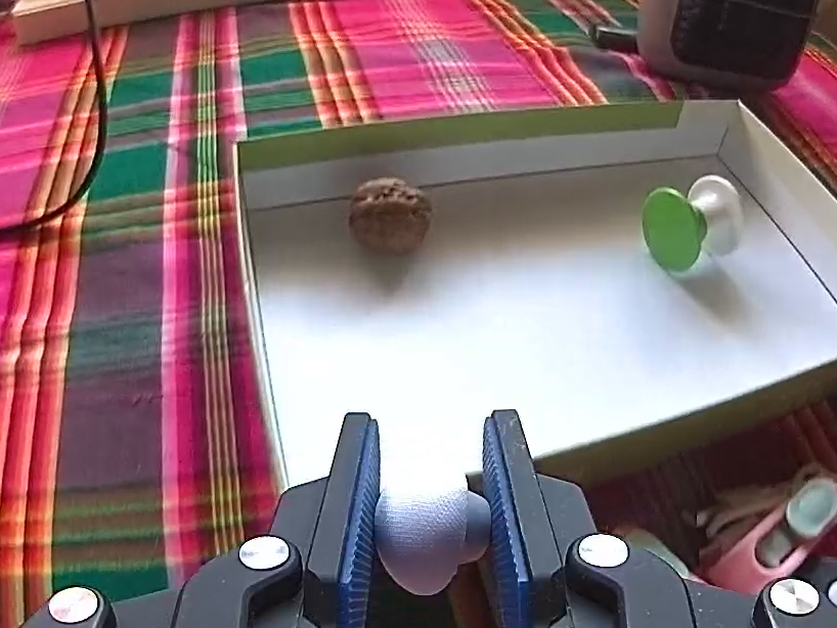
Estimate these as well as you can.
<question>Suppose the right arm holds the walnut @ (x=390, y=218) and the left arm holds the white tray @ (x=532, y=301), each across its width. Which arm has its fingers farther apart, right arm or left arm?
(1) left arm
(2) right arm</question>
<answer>(1)</answer>
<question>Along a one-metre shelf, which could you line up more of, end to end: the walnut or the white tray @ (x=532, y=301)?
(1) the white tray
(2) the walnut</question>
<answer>(2)</answer>
